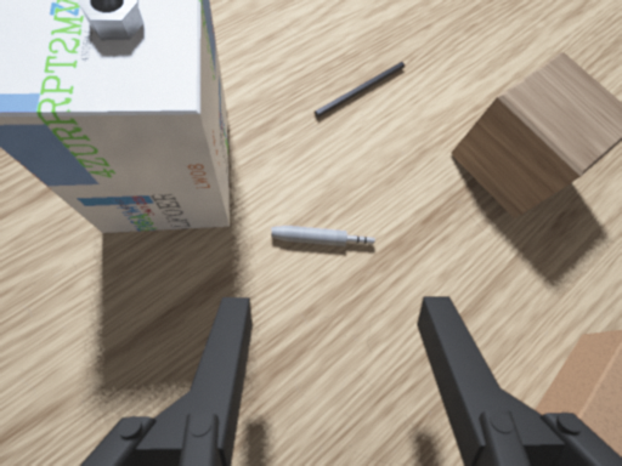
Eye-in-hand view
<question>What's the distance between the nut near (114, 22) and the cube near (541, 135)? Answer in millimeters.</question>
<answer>Close to 157 mm.</answer>
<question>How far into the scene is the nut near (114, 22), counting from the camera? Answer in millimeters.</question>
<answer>98 mm or so.</answer>
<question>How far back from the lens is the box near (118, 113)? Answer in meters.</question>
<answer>Around 0.096 m.</answer>
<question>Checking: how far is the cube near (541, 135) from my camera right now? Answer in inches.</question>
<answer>It's 6.1 in away.</answer>
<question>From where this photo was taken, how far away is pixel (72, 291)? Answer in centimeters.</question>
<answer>Estimated at 15.9 cm.</answer>
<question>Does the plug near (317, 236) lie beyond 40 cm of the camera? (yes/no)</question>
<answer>no</answer>
